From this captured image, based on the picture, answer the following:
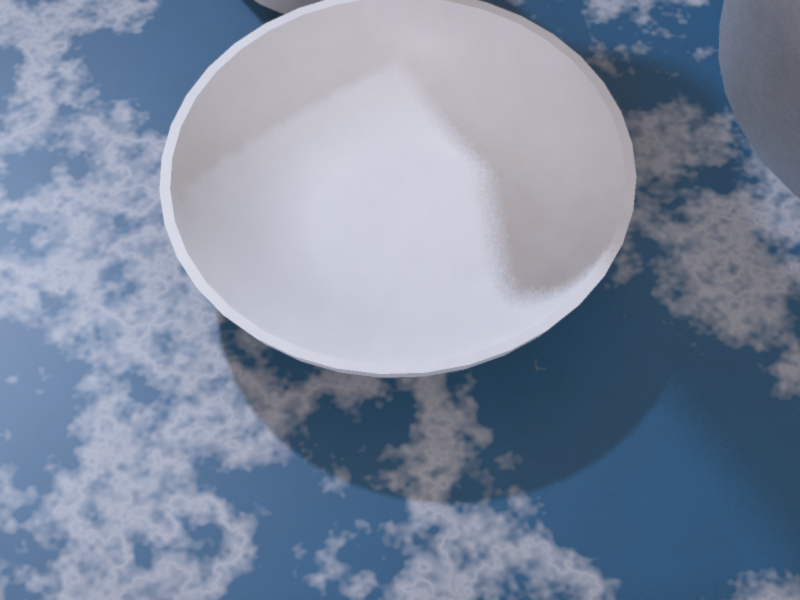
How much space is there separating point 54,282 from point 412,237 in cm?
10.7

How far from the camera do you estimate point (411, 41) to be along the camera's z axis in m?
0.50

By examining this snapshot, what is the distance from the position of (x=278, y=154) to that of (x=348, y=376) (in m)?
0.08

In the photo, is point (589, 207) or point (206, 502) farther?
point (589, 207)

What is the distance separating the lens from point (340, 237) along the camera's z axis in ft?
1.59

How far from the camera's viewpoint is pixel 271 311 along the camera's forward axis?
46.1cm

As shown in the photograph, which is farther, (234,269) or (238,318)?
(234,269)

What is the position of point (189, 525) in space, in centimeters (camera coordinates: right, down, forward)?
(-5.7, 6.1, 44.1)

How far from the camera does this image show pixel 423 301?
47.2 cm

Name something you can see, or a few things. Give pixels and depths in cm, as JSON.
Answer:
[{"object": "bowl", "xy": [397, 184], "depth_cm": 49.5}]

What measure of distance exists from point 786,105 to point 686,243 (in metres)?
0.05

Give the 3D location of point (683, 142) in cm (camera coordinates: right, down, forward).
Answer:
(8.8, -4.9, 50.7)

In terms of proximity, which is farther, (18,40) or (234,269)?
(18,40)

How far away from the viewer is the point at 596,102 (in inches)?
18.78

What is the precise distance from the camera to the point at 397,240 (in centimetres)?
48.4

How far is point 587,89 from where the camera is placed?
0.48 metres

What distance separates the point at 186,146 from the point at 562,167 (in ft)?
0.37

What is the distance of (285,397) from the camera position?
46.1 centimetres
